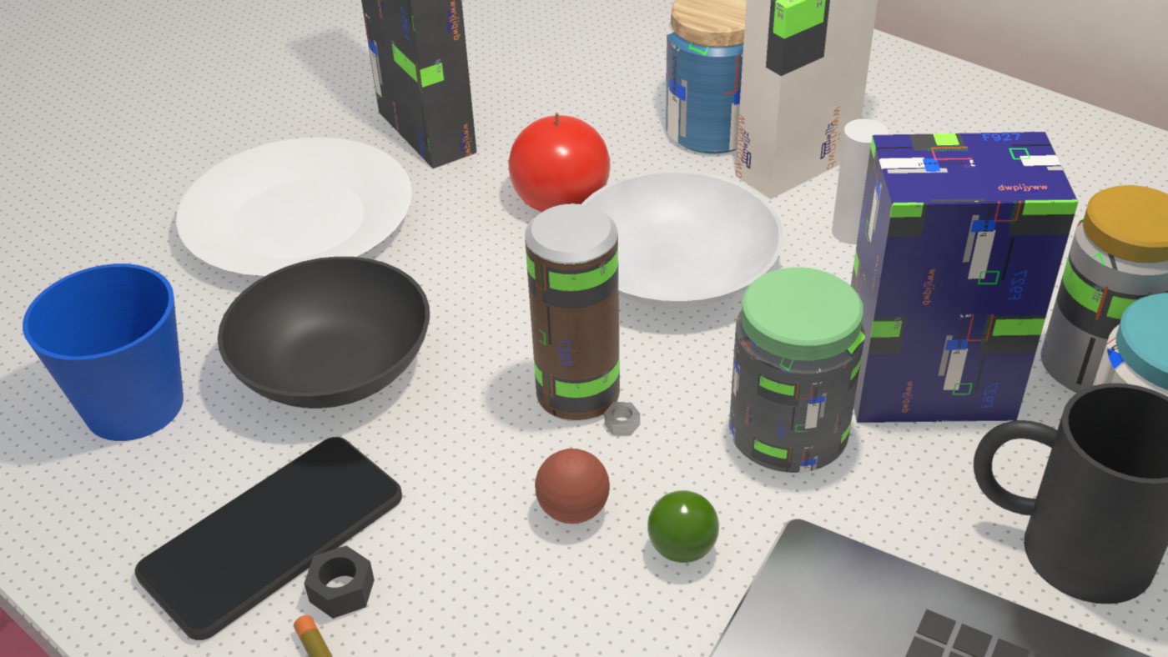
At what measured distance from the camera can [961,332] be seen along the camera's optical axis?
2.427 ft

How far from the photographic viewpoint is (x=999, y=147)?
71.5cm

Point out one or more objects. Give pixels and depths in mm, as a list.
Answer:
- ball (683, 526): 689 mm
- cup (104, 323): 814 mm

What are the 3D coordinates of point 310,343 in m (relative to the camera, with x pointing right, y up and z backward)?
(-0.182, -0.010, -0.854)

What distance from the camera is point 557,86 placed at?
1096 millimetres

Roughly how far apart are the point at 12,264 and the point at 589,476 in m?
0.490

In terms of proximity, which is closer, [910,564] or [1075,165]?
[910,564]

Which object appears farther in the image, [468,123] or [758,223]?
[468,123]

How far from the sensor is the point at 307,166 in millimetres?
1000

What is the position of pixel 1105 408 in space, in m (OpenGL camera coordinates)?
(0.277, -0.043, -0.683)

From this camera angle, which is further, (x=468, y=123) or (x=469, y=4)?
(x=469, y=4)

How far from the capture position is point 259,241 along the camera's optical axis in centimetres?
93.9

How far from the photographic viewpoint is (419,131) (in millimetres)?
1002

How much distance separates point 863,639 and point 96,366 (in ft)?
1.488

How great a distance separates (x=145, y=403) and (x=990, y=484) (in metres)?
0.496

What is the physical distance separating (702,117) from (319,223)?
0.301m

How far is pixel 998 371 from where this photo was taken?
76.0 cm

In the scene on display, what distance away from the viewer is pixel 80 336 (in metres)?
0.807
